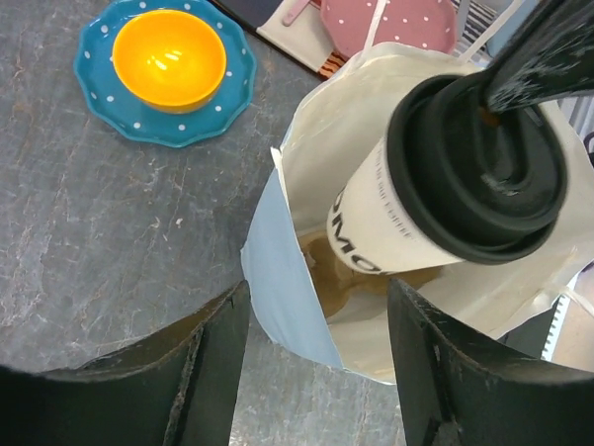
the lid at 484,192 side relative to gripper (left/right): right
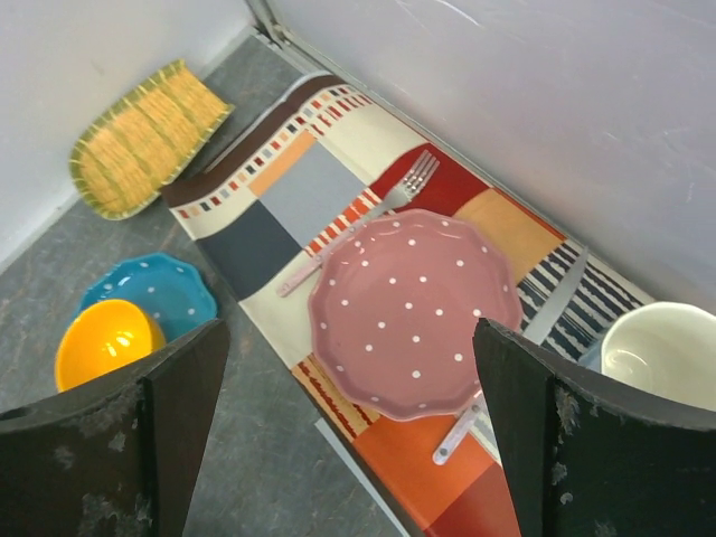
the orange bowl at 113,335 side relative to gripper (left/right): left
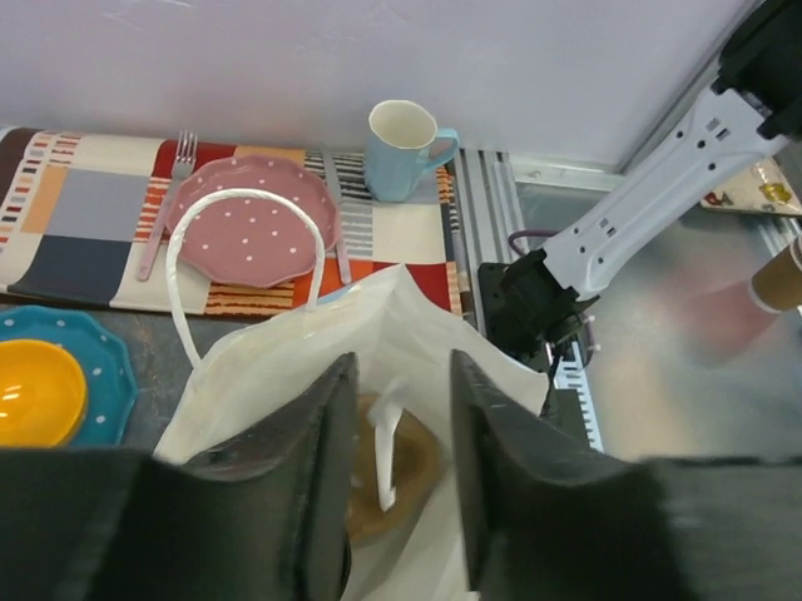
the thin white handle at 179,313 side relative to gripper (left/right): left
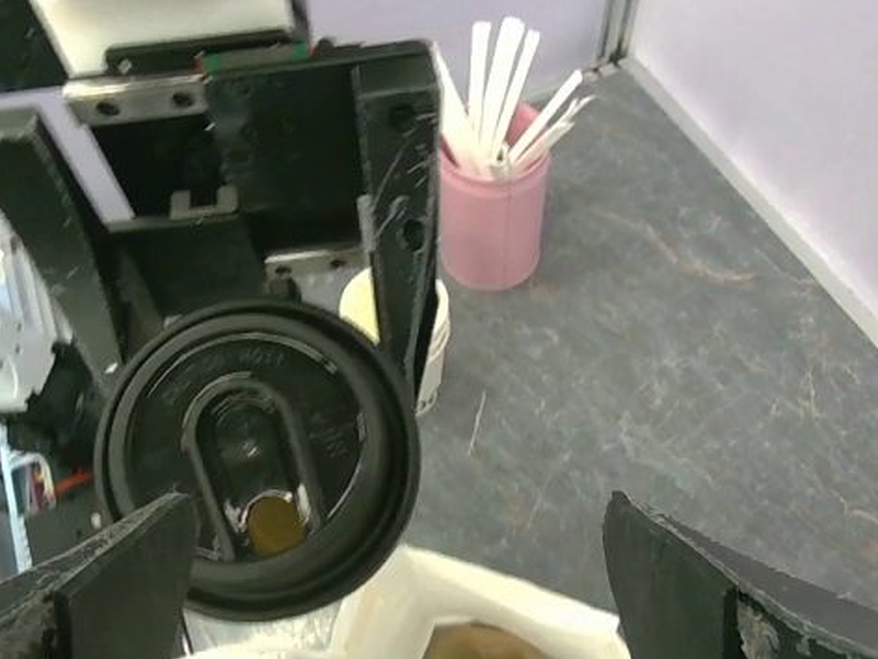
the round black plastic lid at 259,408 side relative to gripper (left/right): left
